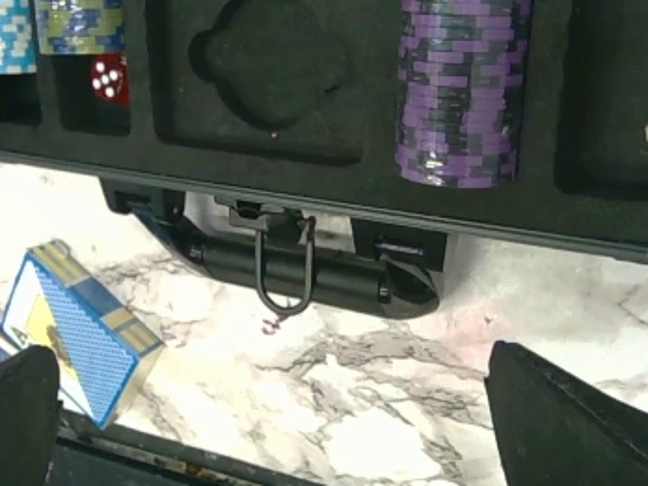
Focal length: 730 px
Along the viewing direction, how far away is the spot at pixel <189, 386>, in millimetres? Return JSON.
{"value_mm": 399}

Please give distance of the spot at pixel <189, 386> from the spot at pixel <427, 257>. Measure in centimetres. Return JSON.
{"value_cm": 19.4}

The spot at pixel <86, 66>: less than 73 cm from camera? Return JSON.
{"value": true}

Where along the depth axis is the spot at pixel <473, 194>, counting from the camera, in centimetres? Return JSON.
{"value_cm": 23.8}

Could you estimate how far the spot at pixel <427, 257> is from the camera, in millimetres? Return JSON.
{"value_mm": 259}

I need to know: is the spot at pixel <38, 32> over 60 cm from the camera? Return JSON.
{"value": false}

